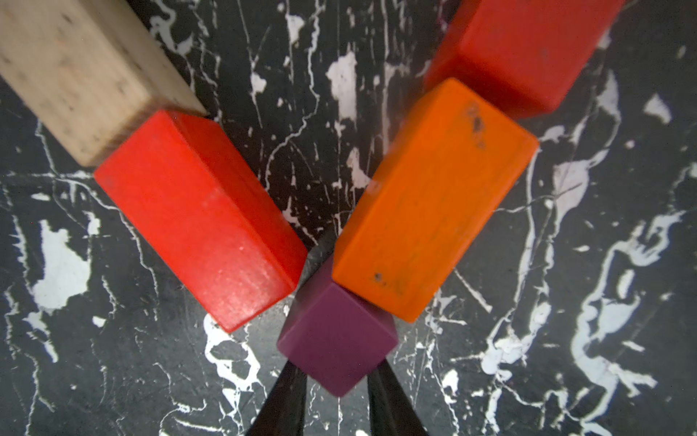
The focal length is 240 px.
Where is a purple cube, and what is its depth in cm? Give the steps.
Location: (337, 338)
Endpoints: (298, 367), (364, 300)
Apparent size = √((364 - 298)² + (367 - 300)²) = 94 px
Actual size ≈ 3.0 cm
Distance = focal length · actual size / apparent size = 240 · 3.0 / 94 = 7.7 cm
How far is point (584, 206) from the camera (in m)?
0.096
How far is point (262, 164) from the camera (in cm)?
9.5
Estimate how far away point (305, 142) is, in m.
0.093
